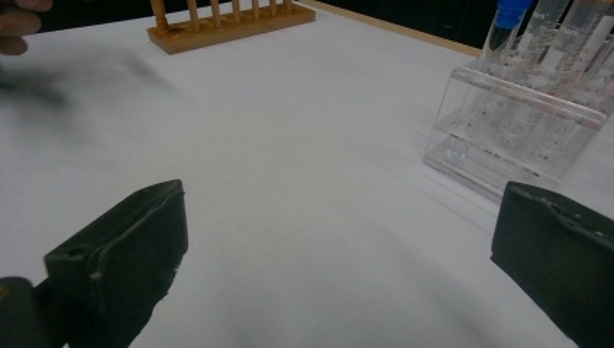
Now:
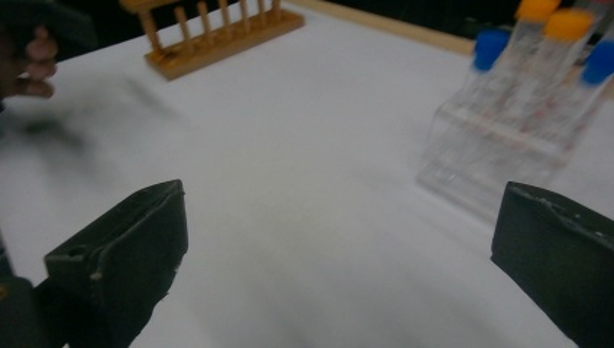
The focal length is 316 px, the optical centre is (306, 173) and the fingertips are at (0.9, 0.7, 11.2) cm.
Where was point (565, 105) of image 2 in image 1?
[593, 78]
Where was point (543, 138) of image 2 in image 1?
[574, 102]
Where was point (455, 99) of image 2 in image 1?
[472, 66]
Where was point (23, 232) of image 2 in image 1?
out of view
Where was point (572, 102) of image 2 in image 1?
[602, 76]
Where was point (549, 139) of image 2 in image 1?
[581, 103]
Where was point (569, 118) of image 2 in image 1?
[601, 88]
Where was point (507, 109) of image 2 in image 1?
[529, 78]
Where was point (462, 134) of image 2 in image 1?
[479, 100]
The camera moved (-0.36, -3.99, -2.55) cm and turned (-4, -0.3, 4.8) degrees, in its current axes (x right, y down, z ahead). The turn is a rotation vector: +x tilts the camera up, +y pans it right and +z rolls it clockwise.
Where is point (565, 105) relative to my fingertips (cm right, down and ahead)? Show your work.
Match in image 1: (593, 78)
Lens distortion: small
Corrected for the turn = (593, 78) rotated by (4, 0.3, -4.8) degrees = (594, 28)
Disparity in y = 28 - 105 = -77 px
Pixels from centre = 28 - 173 = -145 px
Depth = (focal length * move down - pixels from centre * move ahead) / disparity = (316 * (-3.99) - (-145) * (-2.55)) / (-77) = (-1260.84 - 369.75) / (-77) = -1630.59 / (-77) = 21.2 cm
Right of the camera ≈ 17.6 cm
Down from the camera ≈ -4.6 cm
From the fingertips = (right, down, depth) - fingertips = (17.6, -4.6, 21.2) - (0.9, 0.7, 11.2) = (16.7, -5.3, 10.0) cm
Would the fingertips close on that exact spot? no
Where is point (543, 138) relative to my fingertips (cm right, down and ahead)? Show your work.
Match in image 1: (574, 102)
Lens distortion: small
Corrected for the turn = (574, 102) rotated by (4, 0.3, -4.8) degrees = (575, 55)
Disparity in y = 55 - 138 = -83 px
Pixels from centre = 55 - 173 = -118 px
Depth = (focal length * move down - pixels from centre * move ahead) / disparity = (316 * (-3.99) - (-118) * (-2.55)) / (-83) = (-1260.84 - 300.9) / (-83) = -1561.74 / (-83) = 18.8 cm
Right of the camera ≈ 14.3 cm
Down from the camera ≈ -2.1 cm
From the fingertips = (right, down, depth) - fingertips = (14.3, -2.1, 18.8) - (0.9, 0.7, 11.2) = (13.4, -2.8, 7.6) cm
Would the fingertips close on that exact spot? no
